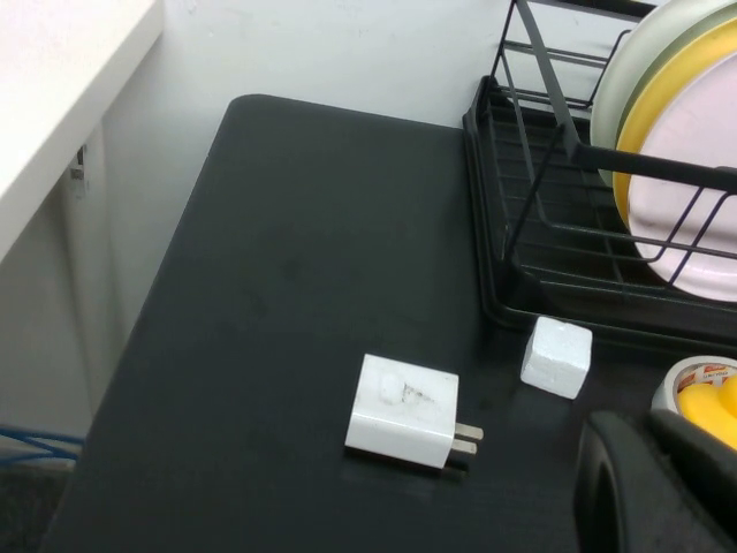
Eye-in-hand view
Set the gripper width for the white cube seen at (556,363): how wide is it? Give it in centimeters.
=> The white cube seen at (556,363): about 3.7 cm.
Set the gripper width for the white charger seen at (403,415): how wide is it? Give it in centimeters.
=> The white charger seen at (403,415): about 5.0 cm.
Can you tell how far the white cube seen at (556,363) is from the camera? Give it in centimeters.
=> The white cube seen at (556,363) sits about 40.9 cm away.
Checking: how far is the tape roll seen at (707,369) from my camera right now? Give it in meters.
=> Maybe 0.435 m.
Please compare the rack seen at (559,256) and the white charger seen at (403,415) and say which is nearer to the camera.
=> The white charger is in front.
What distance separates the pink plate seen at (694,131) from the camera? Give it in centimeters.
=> Looks like 45.9 cm.
